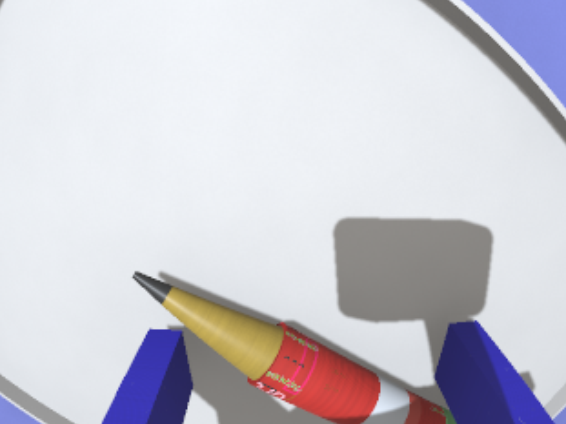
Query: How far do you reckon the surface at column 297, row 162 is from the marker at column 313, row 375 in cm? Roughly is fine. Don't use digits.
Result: Five centimetres.
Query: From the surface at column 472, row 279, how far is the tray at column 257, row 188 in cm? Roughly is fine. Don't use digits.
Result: Seven centimetres.
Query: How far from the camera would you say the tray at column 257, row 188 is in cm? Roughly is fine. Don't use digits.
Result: Nine centimetres.
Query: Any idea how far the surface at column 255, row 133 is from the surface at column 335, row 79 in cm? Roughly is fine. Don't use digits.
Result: Two centimetres.
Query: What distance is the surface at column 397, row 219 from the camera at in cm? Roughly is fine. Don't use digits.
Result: Nine centimetres.
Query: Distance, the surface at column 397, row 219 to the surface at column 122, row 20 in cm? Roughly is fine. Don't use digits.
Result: Nine centimetres.
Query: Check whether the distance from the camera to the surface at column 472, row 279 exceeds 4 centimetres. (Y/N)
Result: Y.
